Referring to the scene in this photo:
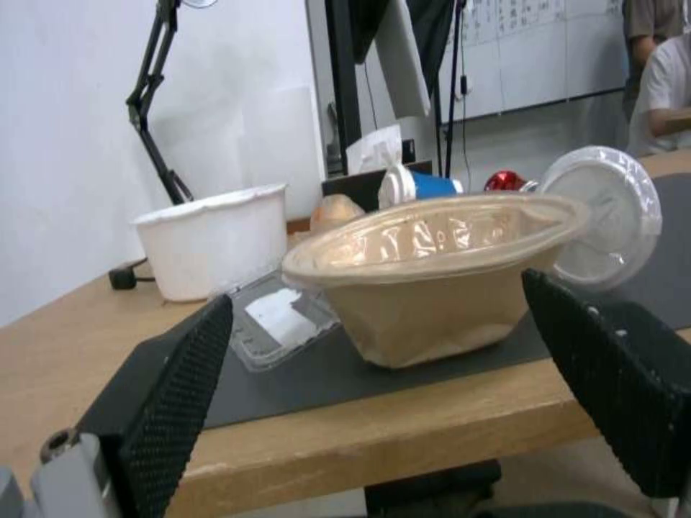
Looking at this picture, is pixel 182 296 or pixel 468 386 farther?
pixel 182 296

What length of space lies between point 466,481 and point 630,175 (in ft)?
3.279

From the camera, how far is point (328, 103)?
2.712m

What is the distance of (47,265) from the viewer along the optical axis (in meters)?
0.800

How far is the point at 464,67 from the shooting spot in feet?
8.156

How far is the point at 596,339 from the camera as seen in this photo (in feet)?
0.284

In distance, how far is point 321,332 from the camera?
29.9cm

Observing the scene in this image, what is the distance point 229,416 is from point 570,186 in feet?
0.924

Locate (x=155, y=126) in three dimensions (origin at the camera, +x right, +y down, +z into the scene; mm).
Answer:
(-430, -234, 770)

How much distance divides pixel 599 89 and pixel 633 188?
117.97 inches

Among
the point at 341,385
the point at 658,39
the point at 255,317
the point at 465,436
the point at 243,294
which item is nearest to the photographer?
the point at 465,436

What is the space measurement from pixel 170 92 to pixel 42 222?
37.4cm

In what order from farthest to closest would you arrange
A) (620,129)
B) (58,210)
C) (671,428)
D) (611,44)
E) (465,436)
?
(620,129) → (611,44) → (58,210) → (465,436) → (671,428)

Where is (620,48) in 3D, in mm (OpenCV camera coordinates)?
(1985, -1188, 2498)

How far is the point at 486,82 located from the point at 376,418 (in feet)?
8.981

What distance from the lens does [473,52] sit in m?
2.475

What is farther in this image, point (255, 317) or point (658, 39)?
point (658, 39)

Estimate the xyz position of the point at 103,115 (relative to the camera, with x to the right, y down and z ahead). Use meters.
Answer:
(-0.541, -0.251, 0.758)

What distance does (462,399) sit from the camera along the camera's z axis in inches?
7.99

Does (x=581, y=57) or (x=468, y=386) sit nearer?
(x=468, y=386)

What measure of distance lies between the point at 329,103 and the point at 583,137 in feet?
7.077

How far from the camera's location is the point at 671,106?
1629mm

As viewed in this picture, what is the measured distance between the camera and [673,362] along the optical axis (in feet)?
0.236
